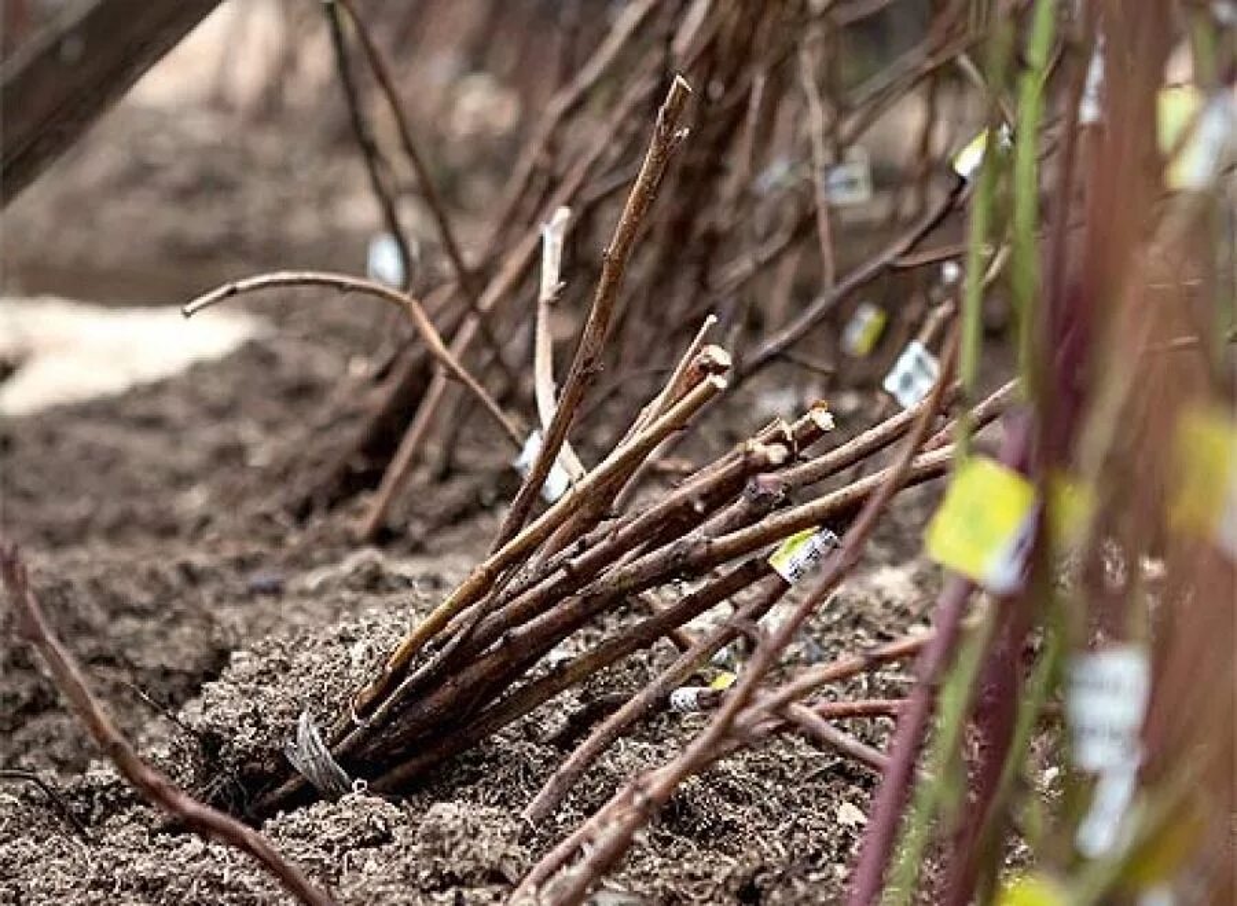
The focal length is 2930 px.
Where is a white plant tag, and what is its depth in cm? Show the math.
Pixel: (1107, 705)
Edge pixels: (1098, 770), (1115, 646)
Size in pixels = sqrt((1115 - 1098)^2 + (770 - 646)^2) = 125 px
True size: about 4.1 cm
Distance from the camera = focal length * true size / size in pixels = 2930 * 4.1 / 125 = 96.1 cm
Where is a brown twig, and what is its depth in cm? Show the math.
Pixel: (604, 303)
Edge pixels: (500, 546), (682, 80)
Size in pixels = sqrt((682 - 500)^2 + (546 - 80)^2) = 500 px
True size: about 21.3 cm
Distance from the camera = focal length * true size / size in pixels = 2930 * 21.3 / 500 = 124.8 cm
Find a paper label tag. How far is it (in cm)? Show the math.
Pixel: (984, 525)
Edge pixels: (983, 586), (987, 459)
Size in pixels = sqrt((987 - 983)^2 + (586 - 459)^2) = 127 px
True size: about 4.2 cm
Distance from the camera = focal length * true size / size in pixels = 2930 * 4.2 / 127 = 96.9 cm
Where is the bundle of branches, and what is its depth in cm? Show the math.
Pixel: (616, 547)
Edge pixels: (259, 806), (951, 355)
Size in pixels = sqrt((951 - 259)^2 + (806 - 355)^2) = 826 px
True size: about 34.6 cm
Distance from the camera = focal length * true size / size in pixels = 2930 * 34.6 / 826 = 122.7 cm
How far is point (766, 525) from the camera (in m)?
1.169
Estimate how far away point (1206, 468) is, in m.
0.896
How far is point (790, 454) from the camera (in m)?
1.162
